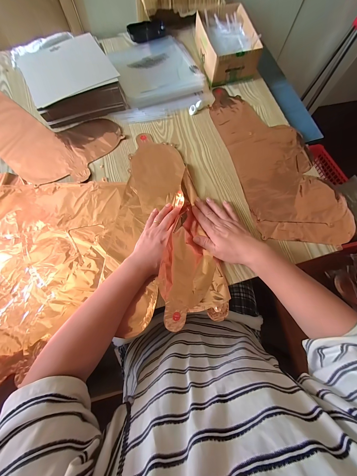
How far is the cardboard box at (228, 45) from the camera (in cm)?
49.8
